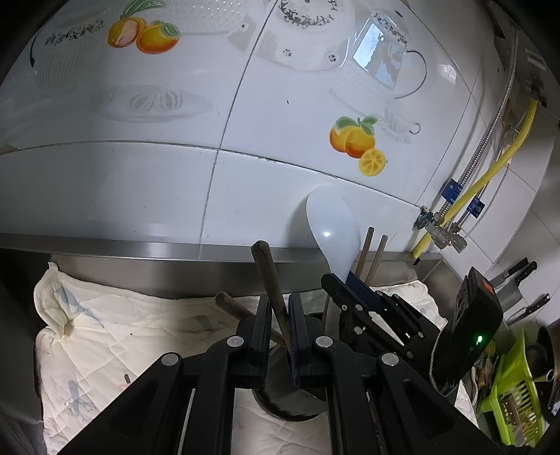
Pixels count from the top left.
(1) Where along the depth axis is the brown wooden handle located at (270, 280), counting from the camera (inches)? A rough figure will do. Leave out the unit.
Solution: 4
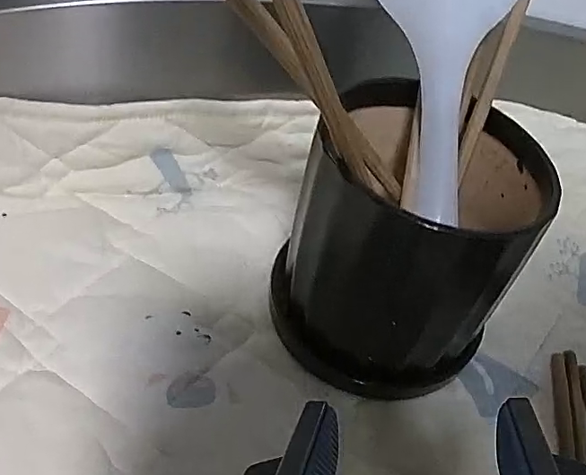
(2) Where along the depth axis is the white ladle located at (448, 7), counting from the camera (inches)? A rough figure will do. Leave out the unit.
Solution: 9
